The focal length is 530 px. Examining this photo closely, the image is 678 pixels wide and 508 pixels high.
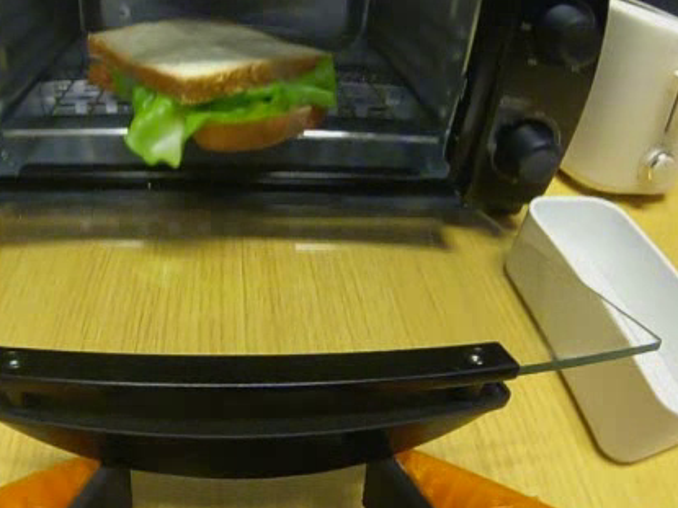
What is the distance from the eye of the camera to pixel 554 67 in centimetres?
22.4

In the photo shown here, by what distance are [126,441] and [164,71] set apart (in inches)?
7.27

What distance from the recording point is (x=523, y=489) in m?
0.17

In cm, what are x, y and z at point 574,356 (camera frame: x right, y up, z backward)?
(10.5, -5.1, -21.0)

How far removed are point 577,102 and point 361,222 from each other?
140 millimetres

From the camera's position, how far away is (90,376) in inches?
3.84

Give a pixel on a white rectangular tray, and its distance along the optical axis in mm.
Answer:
[629,330], 182 mm

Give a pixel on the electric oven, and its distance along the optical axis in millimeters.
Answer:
(247, 43), 249 millimeters

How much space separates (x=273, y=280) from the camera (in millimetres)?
243

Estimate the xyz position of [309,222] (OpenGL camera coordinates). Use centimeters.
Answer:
(-1.6, 1.9, -28.0)

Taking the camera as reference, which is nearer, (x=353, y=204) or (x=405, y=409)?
(x=405, y=409)

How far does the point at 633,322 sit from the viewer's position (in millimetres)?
194

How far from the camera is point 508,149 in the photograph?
0.25m

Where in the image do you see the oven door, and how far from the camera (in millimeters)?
(216, 280), 238 millimeters

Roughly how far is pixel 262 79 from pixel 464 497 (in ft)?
0.69

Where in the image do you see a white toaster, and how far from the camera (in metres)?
(642, 100), 0.297 metres

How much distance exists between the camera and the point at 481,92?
0.774 feet

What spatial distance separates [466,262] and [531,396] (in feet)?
0.30

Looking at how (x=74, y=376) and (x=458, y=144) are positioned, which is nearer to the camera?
(x=74, y=376)

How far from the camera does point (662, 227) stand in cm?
33.5

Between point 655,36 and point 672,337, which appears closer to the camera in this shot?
point 672,337
